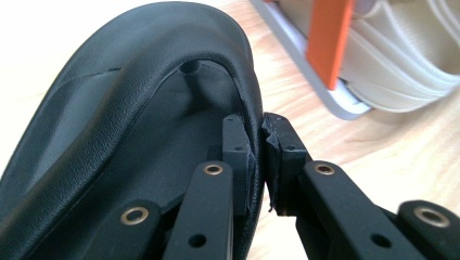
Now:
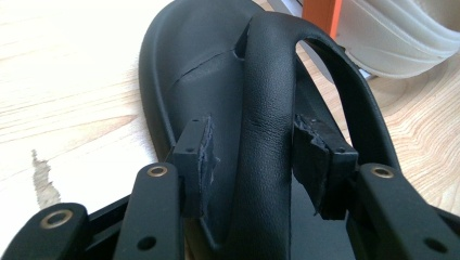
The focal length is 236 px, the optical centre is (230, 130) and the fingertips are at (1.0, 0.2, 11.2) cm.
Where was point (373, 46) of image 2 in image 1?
[374, 82]
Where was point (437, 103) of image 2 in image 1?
[434, 132]
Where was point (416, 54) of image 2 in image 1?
[413, 92]
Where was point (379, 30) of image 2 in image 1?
[379, 69]
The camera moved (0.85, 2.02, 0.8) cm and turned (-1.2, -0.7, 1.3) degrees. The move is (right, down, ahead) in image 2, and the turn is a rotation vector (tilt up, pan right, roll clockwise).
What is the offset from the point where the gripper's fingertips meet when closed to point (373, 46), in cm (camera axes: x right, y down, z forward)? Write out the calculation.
In image 1: (374, 82)
Lens distortion: small
Corrected for the turn = (374, 82) rotated by (1.2, 0.7, -1.3) degrees = (377, 73)
Disparity in y = 73 − 46 = 27 px
Pixels from centre = 73 − 130 = -57 px
Depth = (focal length × move down − pixels from centre × move ahead) ÷ disparity = (236 × 2.02 − (-57) × 0.8) ÷ 27 = (476.72 − (-45.6)) ÷ 27 = 522.32 ÷ 27 = 19.3 cm
Right of the camera ≈ 11.8 cm
Down from the camera ≈ -7.0 cm
From the fingertips = (right, down, depth) − fingertips = (11.8, -7.0, 19.3) − (1.0, 0.2, 11.2) = (10.8, -7.2, 8.1) cm
Would closing now pinch that exact spot? no
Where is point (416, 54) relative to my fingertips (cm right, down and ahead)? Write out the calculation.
In image 1: (413, 92)
Lens distortion: small
Corrected for the turn = (413, 92) rotated by (1.2, 0.7, -1.3) degrees = (417, 82)
Disparity in y = 82 − 54 = 28 px
Pixels from centre = 82 − 130 = -48 px
Depth = (focal length × move down − pixels from centre × move ahead) ÷ disparity = (236 × 2.02 − (-48) × 0.8) ÷ 28 = (476.72 − (-38.4)) ÷ 28 = 515.12 ÷ 28 = 18.4 cm
Right of the camera ≈ 14.7 cm
Down from the camera ≈ -6.0 cm
From the fingertips = (right, down, depth) − fingertips = (14.7, -6.0, 18.4) − (1.0, 0.2, 11.2) = (13.7, -6.2, 7.2) cm
Would closing now pinch that exact spot? no
